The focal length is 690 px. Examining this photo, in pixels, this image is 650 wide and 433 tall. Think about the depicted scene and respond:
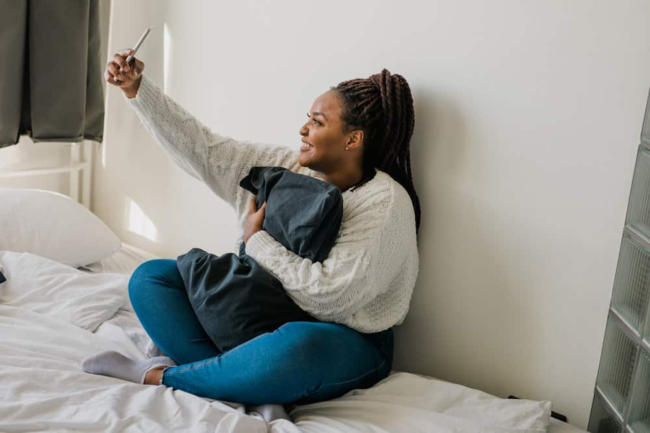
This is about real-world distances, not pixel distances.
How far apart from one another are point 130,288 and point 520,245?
36.3 inches

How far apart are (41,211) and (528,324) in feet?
4.88

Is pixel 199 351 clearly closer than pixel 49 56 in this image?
Yes

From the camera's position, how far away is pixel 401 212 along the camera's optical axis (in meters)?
1.57

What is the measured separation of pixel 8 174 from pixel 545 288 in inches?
72.3

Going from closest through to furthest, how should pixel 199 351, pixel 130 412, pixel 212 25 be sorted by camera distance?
pixel 130 412 < pixel 199 351 < pixel 212 25

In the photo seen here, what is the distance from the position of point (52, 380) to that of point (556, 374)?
107 cm

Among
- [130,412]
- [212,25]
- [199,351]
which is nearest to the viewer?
[130,412]

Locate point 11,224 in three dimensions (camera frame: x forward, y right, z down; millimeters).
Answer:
(2084, -946, 24)

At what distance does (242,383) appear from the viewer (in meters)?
1.41

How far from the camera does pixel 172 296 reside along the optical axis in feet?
5.26

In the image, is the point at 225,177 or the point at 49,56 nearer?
the point at 225,177

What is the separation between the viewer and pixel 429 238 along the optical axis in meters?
1.73

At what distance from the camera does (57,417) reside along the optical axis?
126 centimetres

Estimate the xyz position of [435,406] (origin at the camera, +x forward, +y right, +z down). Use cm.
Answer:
(147, 23, 40)

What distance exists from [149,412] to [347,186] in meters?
0.71

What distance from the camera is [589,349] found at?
4.87ft

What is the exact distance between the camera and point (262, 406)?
1447mm

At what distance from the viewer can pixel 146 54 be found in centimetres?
241

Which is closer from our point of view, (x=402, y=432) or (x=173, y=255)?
(x=402, y=432)

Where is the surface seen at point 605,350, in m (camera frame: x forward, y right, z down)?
(1.45, 0.59, 0.28)

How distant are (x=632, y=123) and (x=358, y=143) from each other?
1.97 feet

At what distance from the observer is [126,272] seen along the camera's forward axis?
7.35 ft
